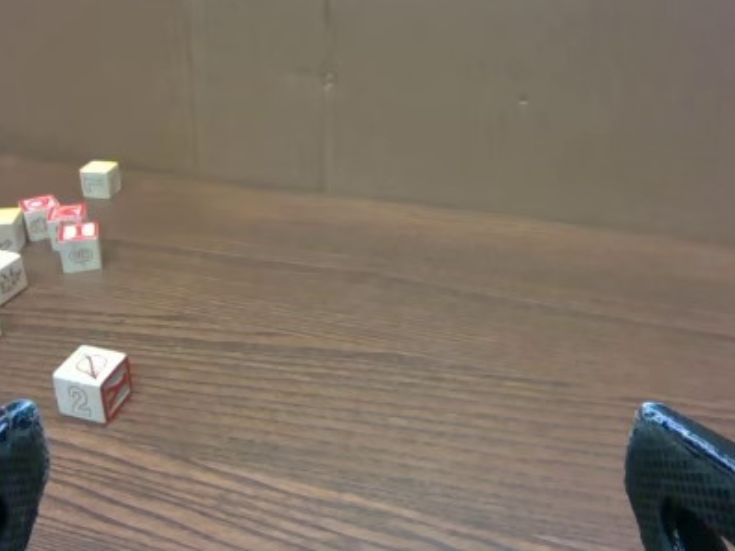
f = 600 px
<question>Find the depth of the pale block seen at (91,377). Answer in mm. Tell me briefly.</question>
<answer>Roughly 335 mm.</answer>
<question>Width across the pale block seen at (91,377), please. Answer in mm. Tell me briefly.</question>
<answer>44 mm or so.</answer>
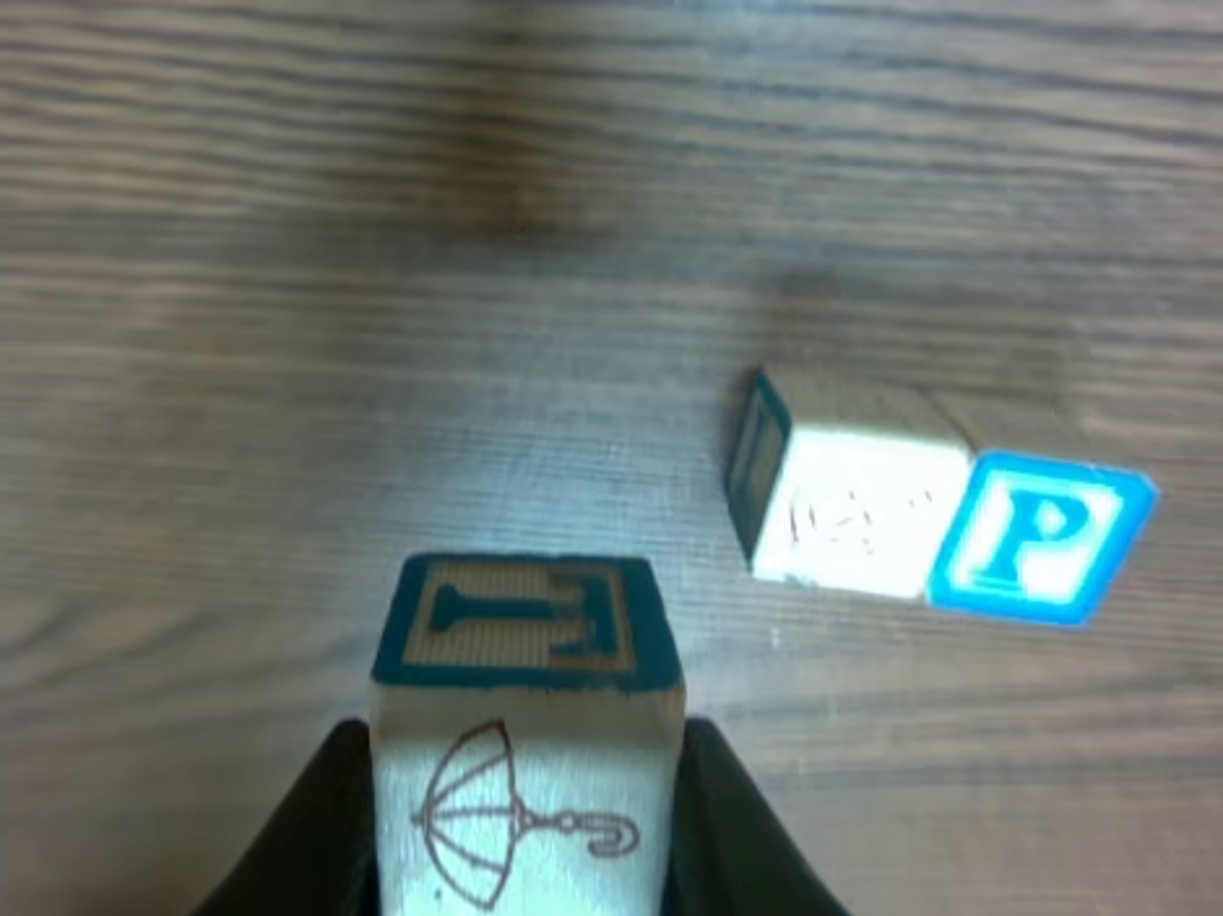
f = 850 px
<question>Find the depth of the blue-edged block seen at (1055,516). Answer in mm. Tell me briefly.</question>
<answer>Roughly 139 mm.</answer>
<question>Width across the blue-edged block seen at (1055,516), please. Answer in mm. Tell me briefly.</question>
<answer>30 mm or so.</answer>
